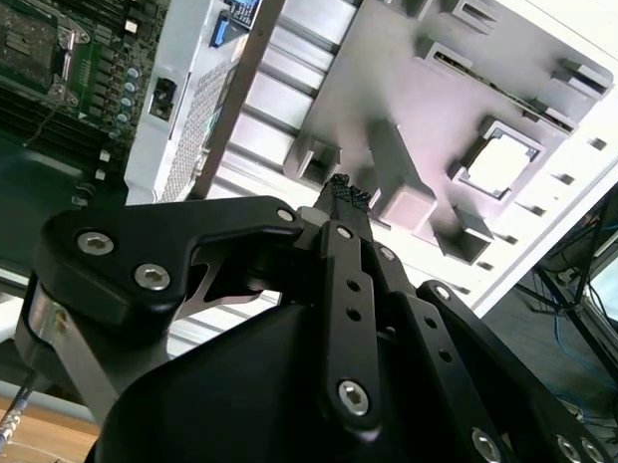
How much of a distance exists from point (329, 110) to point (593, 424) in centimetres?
233.6

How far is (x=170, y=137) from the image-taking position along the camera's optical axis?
0.199 m

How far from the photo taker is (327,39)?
324 mm

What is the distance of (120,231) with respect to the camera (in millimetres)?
80

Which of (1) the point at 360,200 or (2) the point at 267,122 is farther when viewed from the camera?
(2) the point at 267,122

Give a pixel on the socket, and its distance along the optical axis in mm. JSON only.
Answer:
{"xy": [28, 39], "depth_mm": 312}

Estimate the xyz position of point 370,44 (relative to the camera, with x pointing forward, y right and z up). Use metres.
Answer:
(0.321, 0.050, 0.153)

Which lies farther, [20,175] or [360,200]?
[20,175]

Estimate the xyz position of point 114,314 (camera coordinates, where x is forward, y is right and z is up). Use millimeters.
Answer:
(69, -34, -14)

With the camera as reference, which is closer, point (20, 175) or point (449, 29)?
point (449, 29)

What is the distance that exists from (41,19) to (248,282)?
326 mm

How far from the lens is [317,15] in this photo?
31.5 centimetres

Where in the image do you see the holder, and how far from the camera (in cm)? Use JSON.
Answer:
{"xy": [403, 182], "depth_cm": 23.6}

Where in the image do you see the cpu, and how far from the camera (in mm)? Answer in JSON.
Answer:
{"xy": [499, 164], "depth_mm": 353}

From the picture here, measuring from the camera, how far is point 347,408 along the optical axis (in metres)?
0.061

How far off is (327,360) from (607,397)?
91.85 inches

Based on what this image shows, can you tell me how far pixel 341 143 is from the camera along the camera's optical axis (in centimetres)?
36.6

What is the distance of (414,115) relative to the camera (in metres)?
0.349

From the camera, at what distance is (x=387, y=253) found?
0.128m

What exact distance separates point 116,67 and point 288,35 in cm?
14.4
